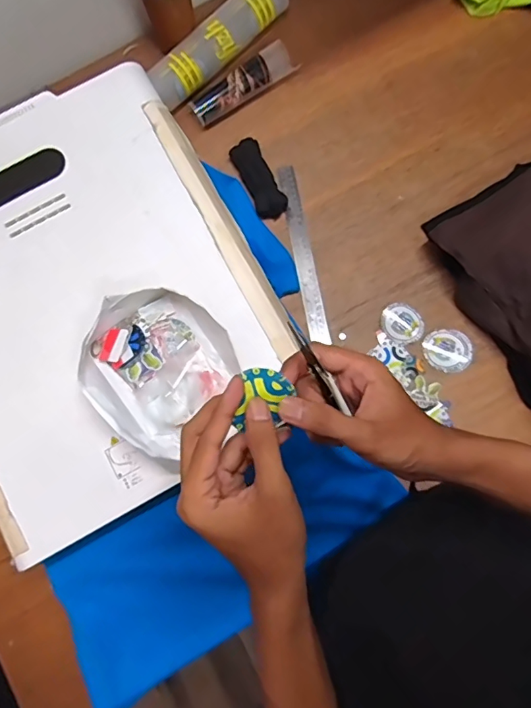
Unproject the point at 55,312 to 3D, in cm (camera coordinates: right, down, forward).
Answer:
(-25.5, -5.1, 60.4)

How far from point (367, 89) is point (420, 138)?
4.78 inches

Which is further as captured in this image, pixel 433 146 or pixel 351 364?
pixel 433 146

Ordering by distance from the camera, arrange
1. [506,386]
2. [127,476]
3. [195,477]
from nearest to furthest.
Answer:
[195,477]
[127,476]
[506,386]

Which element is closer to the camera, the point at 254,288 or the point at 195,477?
the point at 195,477

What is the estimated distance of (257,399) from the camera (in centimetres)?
34.8

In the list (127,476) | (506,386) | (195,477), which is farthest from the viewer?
(506,386)

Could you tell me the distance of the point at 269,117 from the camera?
815 mm

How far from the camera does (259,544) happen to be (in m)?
0.33

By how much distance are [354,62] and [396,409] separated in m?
0.71

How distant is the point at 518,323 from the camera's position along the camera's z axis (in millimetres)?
676

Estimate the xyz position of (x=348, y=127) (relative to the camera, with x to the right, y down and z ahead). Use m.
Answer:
(0.133, -0.364, 0.800)

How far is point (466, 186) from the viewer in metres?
0.77

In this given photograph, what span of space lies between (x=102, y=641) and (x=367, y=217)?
0.71m

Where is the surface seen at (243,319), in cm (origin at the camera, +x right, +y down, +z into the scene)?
(-2.6, -4.1, 59.4)

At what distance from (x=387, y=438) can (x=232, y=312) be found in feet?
0.98

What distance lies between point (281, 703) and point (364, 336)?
508mm

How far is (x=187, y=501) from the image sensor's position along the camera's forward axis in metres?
0.33

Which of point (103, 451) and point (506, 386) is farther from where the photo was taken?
point (506, 386)

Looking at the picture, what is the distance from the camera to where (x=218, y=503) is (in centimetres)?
33.3

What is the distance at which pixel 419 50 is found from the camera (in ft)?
2.68

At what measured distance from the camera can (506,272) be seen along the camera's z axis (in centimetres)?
65.7

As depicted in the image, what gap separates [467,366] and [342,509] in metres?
0.28
